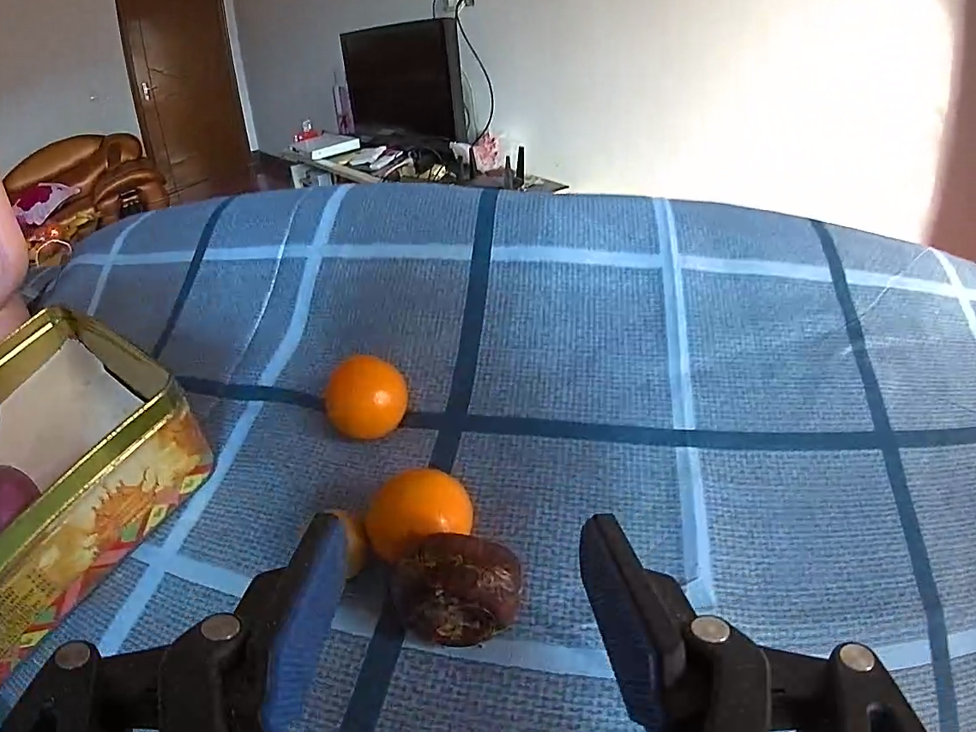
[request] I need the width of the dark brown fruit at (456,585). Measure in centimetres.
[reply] Close to 3.8 centimetres.
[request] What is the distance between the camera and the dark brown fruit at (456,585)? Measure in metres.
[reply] Depth: 0.142 metres.
